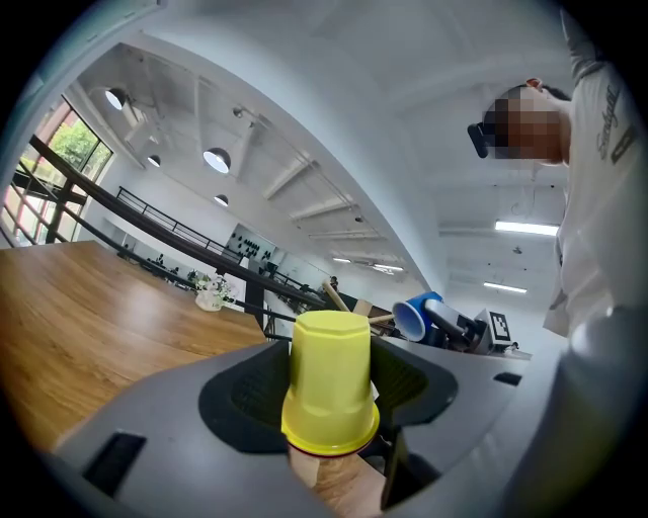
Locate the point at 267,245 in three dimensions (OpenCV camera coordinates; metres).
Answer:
(-3.129, -0.857, 7.790)

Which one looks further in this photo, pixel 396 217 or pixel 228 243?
pixel 228 243

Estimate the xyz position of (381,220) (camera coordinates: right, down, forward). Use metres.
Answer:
(0.683, -0.519, 1.813)

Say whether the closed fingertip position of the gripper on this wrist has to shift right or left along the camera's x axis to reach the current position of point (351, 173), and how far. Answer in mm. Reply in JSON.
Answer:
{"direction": "right", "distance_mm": 238}

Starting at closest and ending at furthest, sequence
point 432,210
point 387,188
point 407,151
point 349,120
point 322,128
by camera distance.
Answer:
point 322,128, point 349,120, point 387,188, point 407,151, point 432,210

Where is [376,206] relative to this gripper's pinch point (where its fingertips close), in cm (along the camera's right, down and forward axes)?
(55.3, -67.3, 151.9)

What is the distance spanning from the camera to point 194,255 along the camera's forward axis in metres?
0.75

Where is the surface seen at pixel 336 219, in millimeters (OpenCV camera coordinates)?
(351, -1484, 5204)

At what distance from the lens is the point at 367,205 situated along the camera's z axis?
5.516 feet

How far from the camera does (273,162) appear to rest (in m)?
3.81

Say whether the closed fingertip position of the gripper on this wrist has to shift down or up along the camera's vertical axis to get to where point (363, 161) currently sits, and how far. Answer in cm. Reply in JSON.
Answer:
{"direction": "up", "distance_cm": 113.3}

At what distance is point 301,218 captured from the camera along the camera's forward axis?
19.983 feet

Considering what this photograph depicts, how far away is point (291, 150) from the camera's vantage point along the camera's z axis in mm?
3162

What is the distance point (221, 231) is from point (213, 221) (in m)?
0.53

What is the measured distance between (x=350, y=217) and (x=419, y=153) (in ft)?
9.38

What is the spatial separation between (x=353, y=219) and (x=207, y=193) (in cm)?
563.3

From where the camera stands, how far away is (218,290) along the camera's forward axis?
587mm

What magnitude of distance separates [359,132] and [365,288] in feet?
19.79

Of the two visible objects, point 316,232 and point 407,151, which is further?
point 316,232

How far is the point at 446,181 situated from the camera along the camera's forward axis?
85.69 inches

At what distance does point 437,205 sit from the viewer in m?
2.71

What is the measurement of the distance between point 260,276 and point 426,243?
117.15 inches

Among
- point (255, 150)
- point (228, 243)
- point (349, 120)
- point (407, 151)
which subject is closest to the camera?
point (349, 120)

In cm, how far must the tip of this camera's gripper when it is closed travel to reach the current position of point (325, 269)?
819.5

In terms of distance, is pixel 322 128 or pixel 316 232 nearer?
pixel 322 128

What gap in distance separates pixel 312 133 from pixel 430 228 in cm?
290.3

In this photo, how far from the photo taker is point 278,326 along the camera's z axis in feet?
15.27
